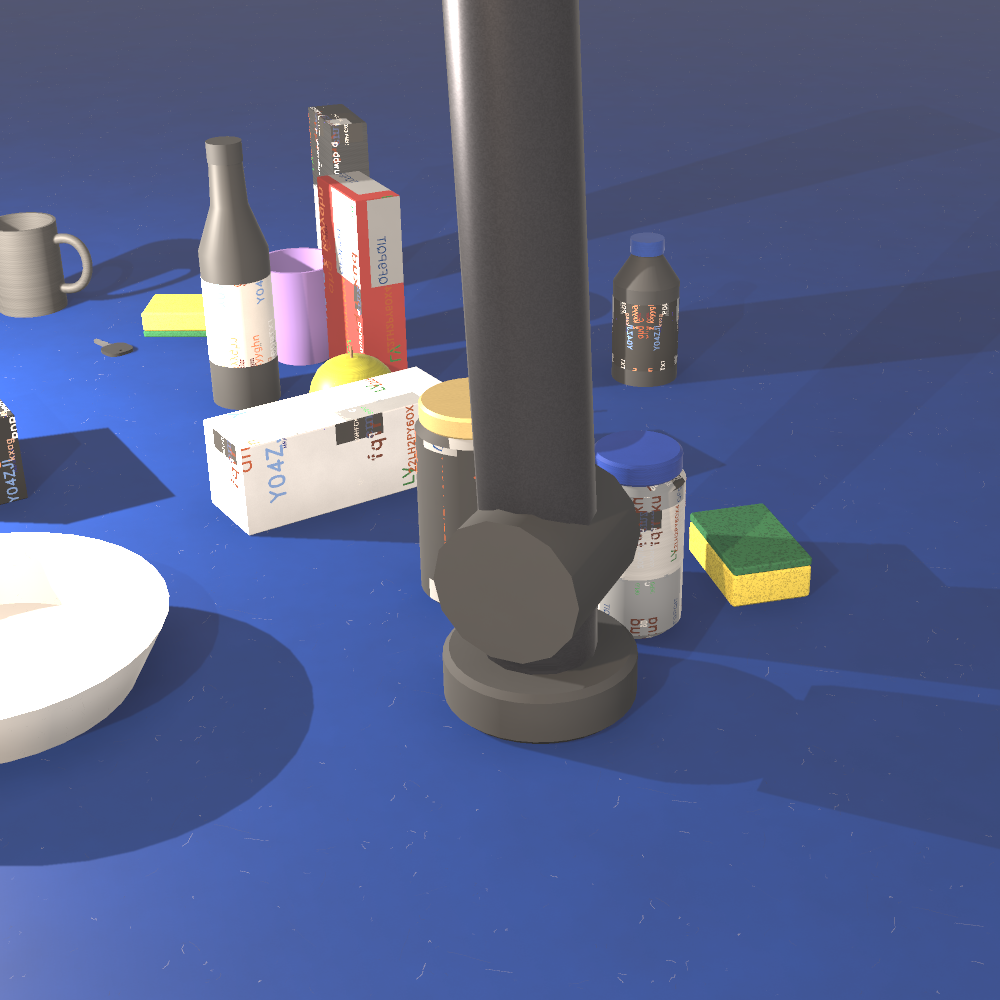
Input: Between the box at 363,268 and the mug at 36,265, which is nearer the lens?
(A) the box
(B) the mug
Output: A
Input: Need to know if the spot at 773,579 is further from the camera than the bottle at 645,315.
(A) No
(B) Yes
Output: A
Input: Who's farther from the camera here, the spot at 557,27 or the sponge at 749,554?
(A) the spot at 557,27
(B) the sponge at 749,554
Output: B
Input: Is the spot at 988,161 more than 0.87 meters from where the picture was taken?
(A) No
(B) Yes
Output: B
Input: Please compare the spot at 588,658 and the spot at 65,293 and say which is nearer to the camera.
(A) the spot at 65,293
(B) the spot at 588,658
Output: B
